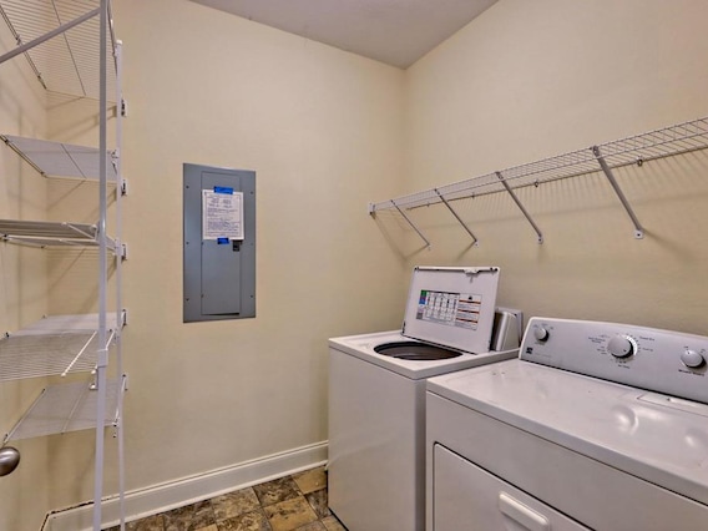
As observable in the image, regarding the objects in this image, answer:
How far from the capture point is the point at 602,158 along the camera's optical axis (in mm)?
1218

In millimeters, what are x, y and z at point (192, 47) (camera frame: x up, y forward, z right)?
(1162, 1940, -861)

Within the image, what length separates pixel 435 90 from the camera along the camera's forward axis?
2.33 meters

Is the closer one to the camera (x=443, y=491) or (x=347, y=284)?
(x=443, y=491)

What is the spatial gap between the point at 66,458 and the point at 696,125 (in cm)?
290

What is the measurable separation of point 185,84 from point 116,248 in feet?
3.21

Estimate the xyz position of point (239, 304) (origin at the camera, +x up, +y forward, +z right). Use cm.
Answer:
(-22, 207, -65)

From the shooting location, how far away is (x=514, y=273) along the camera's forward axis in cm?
182

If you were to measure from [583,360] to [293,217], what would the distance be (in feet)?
5.40

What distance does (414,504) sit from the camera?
128 centimetres

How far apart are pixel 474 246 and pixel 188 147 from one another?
1.66m

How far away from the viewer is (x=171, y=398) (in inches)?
74.9

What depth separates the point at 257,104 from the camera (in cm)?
212

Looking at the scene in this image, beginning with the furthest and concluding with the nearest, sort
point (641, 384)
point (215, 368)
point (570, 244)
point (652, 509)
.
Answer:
1. point (215, 368)
2. point (570, 244)
3. point (641, 384)
4. point (652, 509)

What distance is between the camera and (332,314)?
2.34 m

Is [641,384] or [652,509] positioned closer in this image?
[652,509]

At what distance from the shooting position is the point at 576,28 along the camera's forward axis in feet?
5.09

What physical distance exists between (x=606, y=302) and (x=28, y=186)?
2.37 metres

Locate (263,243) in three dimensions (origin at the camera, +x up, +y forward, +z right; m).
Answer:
(0.13, 2.13, -0.53)

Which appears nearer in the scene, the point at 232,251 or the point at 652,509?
the point at 652,509

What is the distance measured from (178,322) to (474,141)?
1.91 m

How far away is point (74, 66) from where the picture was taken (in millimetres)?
1583

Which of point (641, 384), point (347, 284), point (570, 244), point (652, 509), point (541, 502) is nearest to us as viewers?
point (652, 509)
